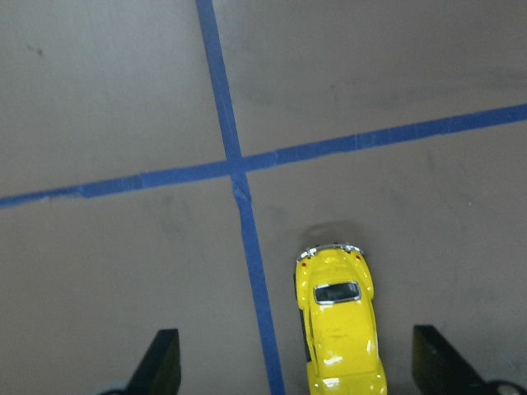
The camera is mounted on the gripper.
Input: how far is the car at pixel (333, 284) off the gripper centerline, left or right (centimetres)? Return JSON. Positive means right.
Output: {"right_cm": 2.8}
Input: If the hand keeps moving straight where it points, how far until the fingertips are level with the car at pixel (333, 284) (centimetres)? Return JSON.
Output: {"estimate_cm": 6.7}
